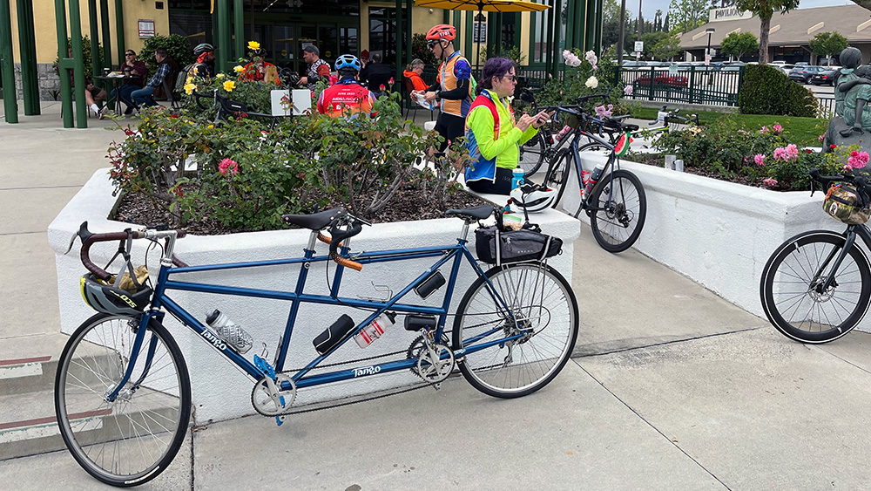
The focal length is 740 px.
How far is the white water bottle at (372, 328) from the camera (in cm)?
342.0
